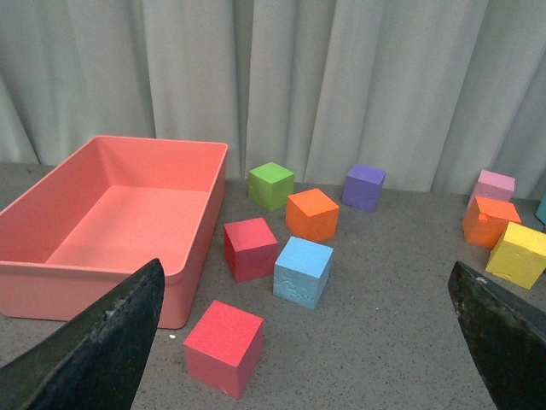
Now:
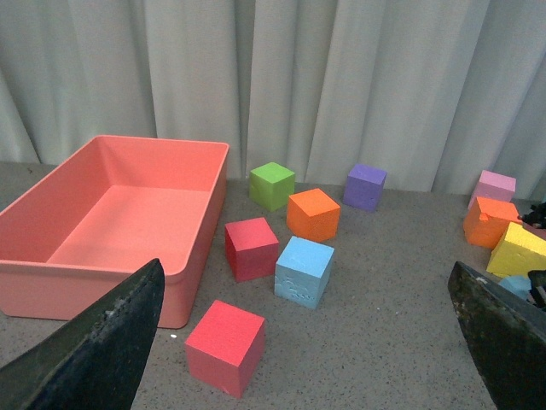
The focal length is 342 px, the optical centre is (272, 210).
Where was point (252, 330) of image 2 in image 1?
[250, 330]
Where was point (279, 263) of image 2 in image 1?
[278, 263]
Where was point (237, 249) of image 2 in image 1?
[236, 250]
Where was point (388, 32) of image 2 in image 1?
[387, 31]
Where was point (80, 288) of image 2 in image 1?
[79, 289]
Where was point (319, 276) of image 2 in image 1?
[318, 276]
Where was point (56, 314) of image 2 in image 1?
[55, 315]
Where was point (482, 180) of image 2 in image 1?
[481, 180]
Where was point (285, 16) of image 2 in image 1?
[283, 16]
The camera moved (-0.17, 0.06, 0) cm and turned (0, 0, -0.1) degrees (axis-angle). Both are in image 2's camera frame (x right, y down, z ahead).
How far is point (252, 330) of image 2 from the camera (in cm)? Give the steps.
In image 1: (250, 330)
Lens distortion: small
Corrected for the turn = (250, 330) rotated by (0, 0, 0.1) degrees = (250, 330)
Disparity in x = 250 - 252 = -2 px, too small to triangulate
Depth ≈ 34.3 cm
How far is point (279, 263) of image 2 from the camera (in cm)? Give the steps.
In image 1: (278, 263)
Lens distortion: small
Corrected for the turn = (278, 263) rotated by (0, 0, 0.1) degrees = (278, 263)
Disparity in x = 278 - 279 = -1 px, too small to triangulate
Depth ≈ 42.6 cm
